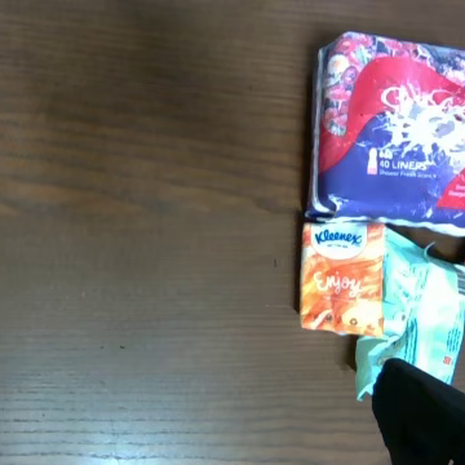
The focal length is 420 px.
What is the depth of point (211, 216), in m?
0.302
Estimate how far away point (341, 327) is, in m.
0.277
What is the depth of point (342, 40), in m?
0.271
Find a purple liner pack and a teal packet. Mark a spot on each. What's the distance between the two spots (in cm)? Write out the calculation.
Purple liner pack: at (408, 133), depth ~ 26.4 cm
Teal packet: at (425, 282), depth ~ 28.6 cm
Gap in the image plane ~ 10.0 cm
Depth gap = 28.6 - 26.4 = 2.2 cm
Total distance = sqrt(gap in the image plane**2 + depth gap**2) = sqrt(10.0**2 + 2.2**2) = 10.2 cm
